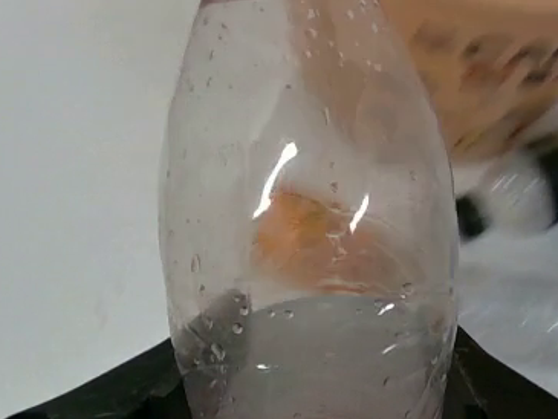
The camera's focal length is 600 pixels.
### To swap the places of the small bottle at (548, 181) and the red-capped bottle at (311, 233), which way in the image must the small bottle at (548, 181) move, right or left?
left

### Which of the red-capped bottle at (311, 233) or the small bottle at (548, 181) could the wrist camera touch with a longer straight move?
the small bottle

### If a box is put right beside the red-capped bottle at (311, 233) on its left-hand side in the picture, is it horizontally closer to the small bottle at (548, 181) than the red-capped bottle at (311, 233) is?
no

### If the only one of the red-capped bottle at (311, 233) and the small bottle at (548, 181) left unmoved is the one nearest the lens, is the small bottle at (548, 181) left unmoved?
no

